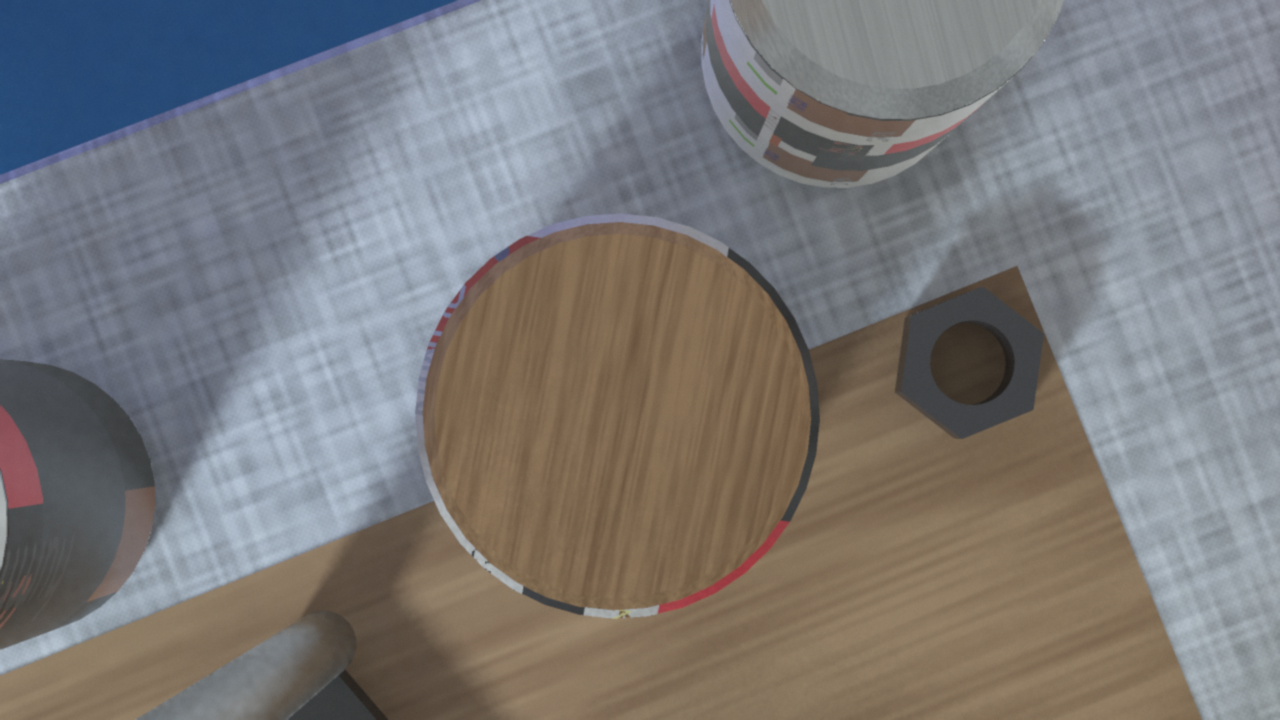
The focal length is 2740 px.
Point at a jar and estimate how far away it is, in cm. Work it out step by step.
Position in the image: (617, 416)
Edge pixels: (568, 220), (666, 611)
Size in pixels = sqrt((666 - 568)**2 + (611 - 220)**2) = 403 px
Real size ~ 6.2 cm
Depth = focal length * real size / size in pixels = 2740 * 6.2 / 403 = 42.2 cm
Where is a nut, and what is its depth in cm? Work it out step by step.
Position in the image: (1012, 342)
Edge pixels: (896, 393), (1043, 333)
Size in pixels = sqrt((1043 - 896)**2 + (393 - 333)**2) = 159 px
Real size ~ 3.0 cm
Depth = focal length * real size / size in pixels = 2740 * 3.0 / 159 = 51.7 cm
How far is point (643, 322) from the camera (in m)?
0.421
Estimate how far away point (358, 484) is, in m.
0.539
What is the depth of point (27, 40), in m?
1.291
